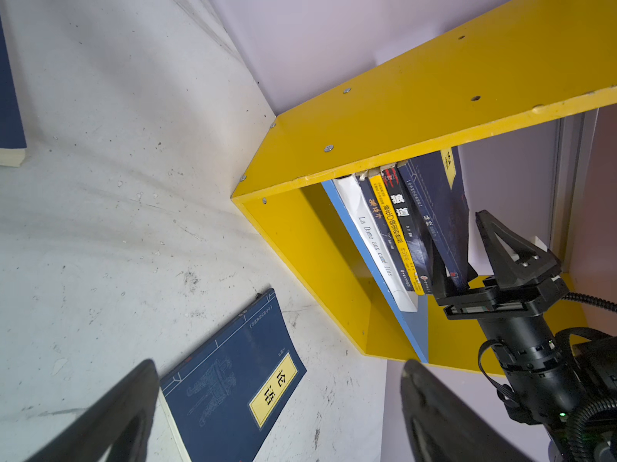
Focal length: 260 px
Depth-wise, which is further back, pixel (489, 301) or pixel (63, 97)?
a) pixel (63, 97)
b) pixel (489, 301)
b)
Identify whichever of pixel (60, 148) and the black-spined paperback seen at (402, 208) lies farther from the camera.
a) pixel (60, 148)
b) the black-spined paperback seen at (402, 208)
b)
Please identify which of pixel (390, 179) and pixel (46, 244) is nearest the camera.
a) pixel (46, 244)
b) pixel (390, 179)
a)
